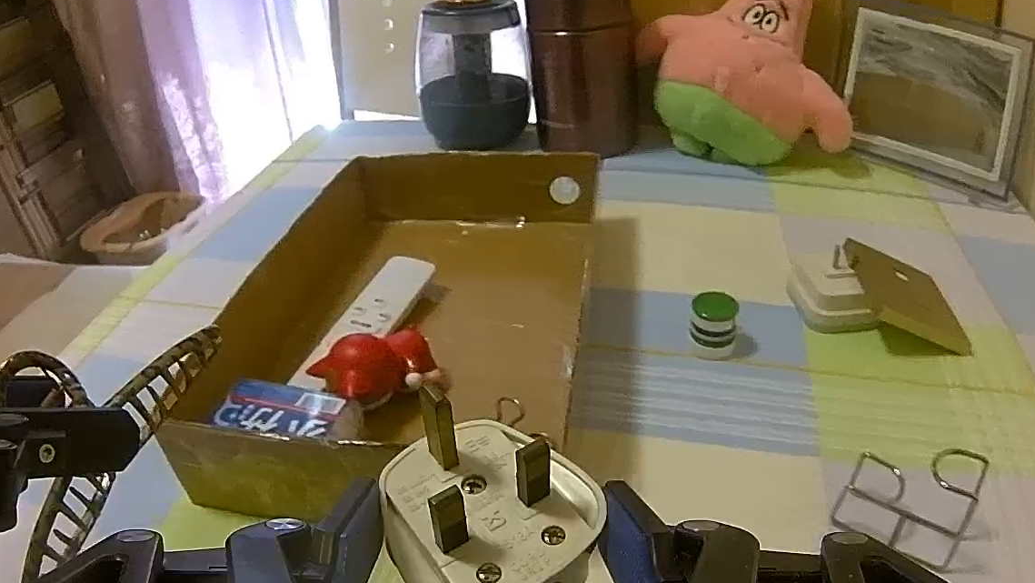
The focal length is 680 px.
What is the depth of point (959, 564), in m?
0.264
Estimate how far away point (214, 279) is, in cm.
55.4
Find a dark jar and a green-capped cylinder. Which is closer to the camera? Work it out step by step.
Dark jar: at (470, 65), depth ≈ 69.5 cm
Green-capped cylinder: at (713, 324), depth ≈ 40.2 cm
Depths: 40.2 < 69.5
Closer to the camera: green-capped cylinder
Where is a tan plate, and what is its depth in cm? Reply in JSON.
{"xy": [876, 290], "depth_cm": 39.6}
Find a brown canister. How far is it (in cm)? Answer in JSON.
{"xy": [578, 48], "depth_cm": 63.1}
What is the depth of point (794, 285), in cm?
44.7
